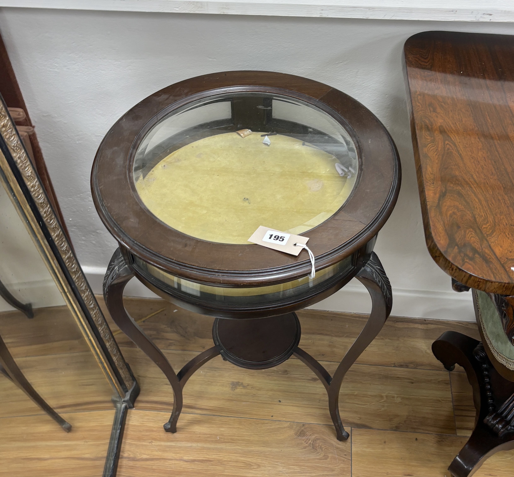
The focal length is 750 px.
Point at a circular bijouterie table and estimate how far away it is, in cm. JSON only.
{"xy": [235, 192], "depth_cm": 144.3}
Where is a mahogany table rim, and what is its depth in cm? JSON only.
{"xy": [268, 256], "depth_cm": 130.2}
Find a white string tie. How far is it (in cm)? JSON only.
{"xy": [310, 256], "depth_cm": 129.6}
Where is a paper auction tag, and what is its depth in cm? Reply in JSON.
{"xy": [278, 240], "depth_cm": 132.6}
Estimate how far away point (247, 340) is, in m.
1.877
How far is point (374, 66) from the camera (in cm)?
166.6
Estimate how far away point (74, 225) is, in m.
2.098
